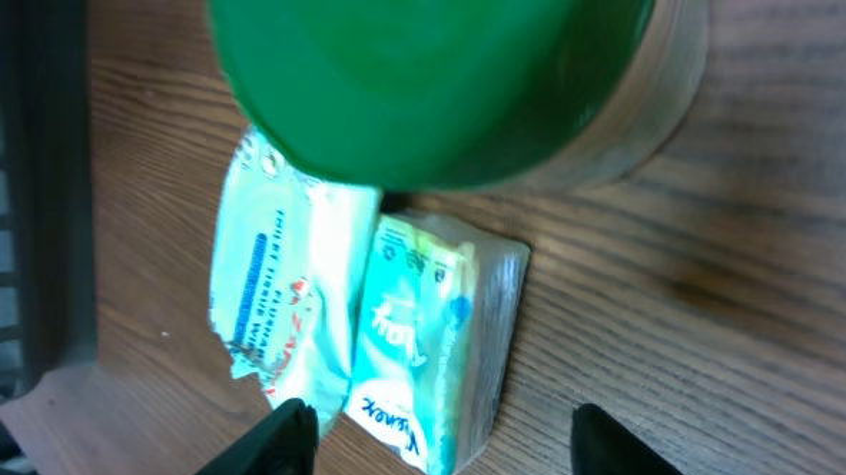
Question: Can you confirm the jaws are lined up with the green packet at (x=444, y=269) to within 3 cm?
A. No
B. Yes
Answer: B

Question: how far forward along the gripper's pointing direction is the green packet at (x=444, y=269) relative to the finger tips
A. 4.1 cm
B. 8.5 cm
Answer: A

